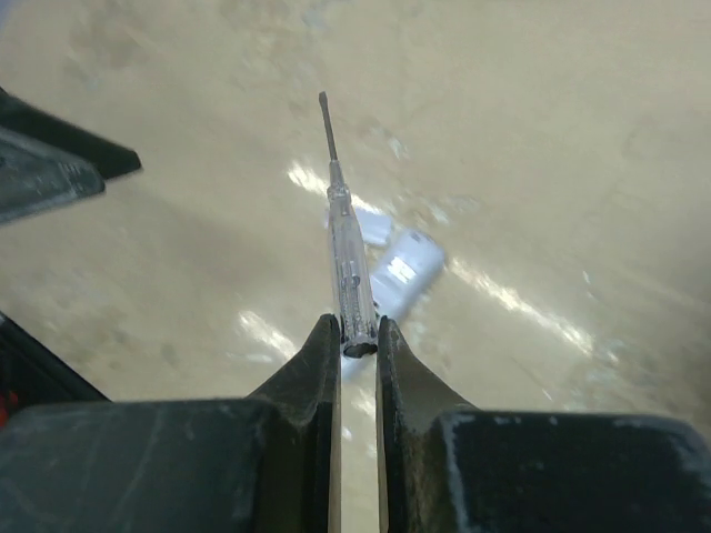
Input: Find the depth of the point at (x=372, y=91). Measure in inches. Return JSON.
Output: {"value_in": 15.8}
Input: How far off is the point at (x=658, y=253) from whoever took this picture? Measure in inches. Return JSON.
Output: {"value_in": 13.4}
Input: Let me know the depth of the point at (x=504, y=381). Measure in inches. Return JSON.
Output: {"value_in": 13.9}
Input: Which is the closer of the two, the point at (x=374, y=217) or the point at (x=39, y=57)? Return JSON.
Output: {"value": "point at (x=374, y=217)"}
